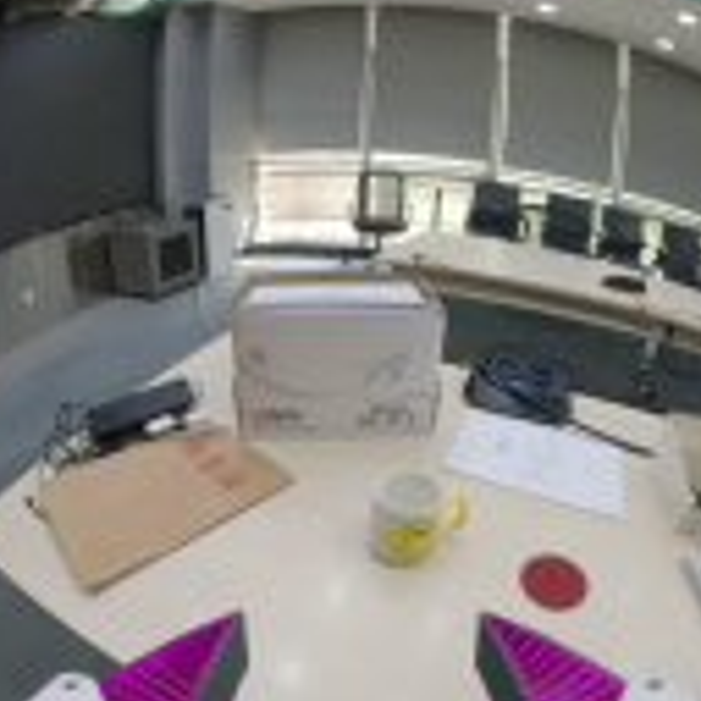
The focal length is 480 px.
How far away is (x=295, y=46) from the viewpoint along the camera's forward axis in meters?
4.523

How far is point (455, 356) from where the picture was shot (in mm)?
2170

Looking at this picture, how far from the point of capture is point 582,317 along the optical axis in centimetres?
175.5

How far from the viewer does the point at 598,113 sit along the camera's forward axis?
4136mm

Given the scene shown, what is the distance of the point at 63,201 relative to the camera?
3.109 metres

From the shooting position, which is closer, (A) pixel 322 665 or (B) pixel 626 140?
(A) pixel 322 665

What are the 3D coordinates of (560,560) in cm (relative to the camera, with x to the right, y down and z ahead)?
(27.4, 26.2, 53.9)

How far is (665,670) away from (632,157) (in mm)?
5307

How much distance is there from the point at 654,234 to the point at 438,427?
5067 mm

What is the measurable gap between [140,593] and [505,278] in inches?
68.68

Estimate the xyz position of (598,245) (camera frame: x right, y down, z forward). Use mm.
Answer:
(2505, -1179, 4421)

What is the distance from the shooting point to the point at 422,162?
483.1 cm

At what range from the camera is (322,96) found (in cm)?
472.1

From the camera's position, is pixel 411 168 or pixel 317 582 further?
pixel 411 168

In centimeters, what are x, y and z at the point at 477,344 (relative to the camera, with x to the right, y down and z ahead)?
(59.8, -3.9, 224.1)

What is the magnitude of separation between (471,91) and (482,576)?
5.045m

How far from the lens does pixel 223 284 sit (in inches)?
167.42

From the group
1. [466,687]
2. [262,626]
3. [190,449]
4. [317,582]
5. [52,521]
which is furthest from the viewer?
[190,449]

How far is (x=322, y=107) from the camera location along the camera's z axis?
4.776m

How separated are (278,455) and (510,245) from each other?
7.382 feet

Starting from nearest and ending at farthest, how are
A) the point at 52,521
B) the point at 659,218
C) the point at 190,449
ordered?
the point at 52,521, the point at 190,449, the point at 659,218

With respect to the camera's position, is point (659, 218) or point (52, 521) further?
point (659, 218)

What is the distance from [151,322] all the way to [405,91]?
11.307ft
